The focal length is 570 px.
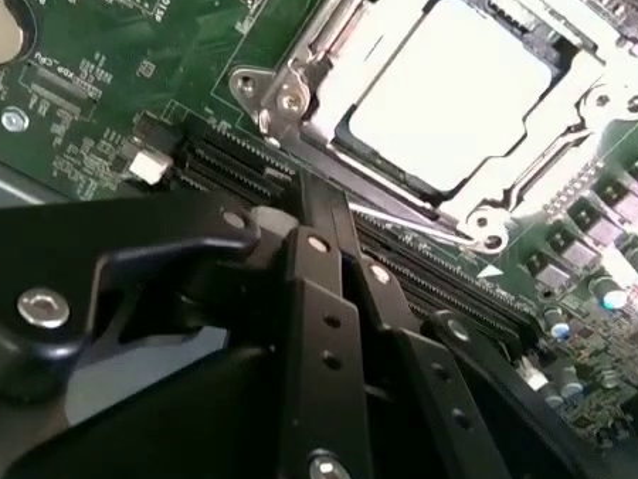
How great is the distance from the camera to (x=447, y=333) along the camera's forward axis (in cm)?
11.7

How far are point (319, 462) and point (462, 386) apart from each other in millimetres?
38

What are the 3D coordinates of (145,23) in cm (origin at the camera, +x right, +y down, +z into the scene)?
(-4.6, -5.8, 14.6)

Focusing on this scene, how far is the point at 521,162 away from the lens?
167 millimetres

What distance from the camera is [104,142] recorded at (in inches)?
6.47

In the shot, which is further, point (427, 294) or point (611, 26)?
point (427, 294)

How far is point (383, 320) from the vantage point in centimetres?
10.6

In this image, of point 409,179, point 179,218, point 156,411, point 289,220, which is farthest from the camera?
point 409,179

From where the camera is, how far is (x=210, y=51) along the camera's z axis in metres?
0.151

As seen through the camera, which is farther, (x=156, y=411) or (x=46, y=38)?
(x=46, y=38)

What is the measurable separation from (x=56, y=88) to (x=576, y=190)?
6.21 inches

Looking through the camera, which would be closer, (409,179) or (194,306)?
(194,306)

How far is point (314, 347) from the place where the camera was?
3.25 inches

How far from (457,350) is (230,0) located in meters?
0.103

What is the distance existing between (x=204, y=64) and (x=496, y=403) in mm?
112

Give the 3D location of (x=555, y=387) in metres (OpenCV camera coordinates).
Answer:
(0.089, 0.056, 0.220)

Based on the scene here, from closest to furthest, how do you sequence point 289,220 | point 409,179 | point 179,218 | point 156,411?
point 156,411
point 179,218
point 289,220
point 409,179

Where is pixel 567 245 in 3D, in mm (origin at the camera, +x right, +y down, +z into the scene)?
(78, 2, 184)

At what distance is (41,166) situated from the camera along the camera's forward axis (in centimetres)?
16.7

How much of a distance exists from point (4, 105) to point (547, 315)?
19.0 cm

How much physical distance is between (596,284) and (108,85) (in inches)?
6.64

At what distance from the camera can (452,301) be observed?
7.83 inches

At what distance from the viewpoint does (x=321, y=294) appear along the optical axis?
98 millimetres
